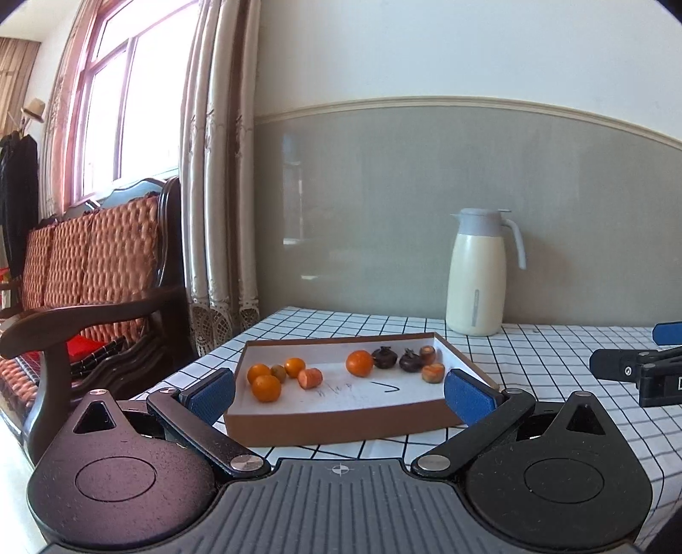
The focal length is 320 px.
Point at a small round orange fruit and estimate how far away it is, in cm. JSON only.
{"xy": [266, 387], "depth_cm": 40.9}
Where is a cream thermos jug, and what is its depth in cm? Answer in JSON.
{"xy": [477, 285], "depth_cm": 62.6}
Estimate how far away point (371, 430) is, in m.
0.34
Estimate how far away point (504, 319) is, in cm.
74.6
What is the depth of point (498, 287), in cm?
62.7
